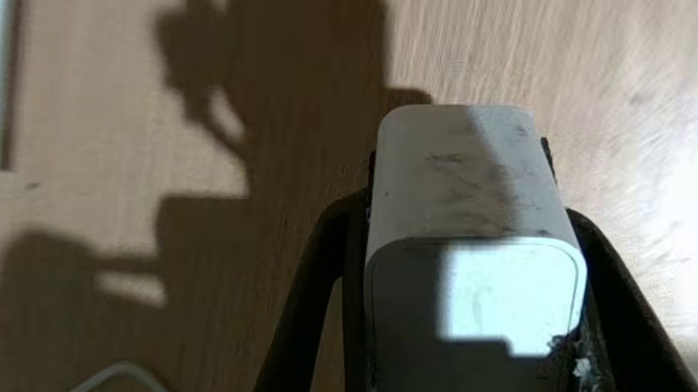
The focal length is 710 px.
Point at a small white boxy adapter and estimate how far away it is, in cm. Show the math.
Position in the image: (475, 260)
Endpoints: (367, 313), (580, 313)
Span in the image = 580 - 367 = 213 px
Physical span: about 2.9 cm
Depth = focal length * physical span / span in the image = 710 * 2.9 / 213 = 9.7 cm
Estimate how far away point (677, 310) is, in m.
0.205
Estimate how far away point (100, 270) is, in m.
0.235
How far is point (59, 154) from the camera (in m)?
0.233
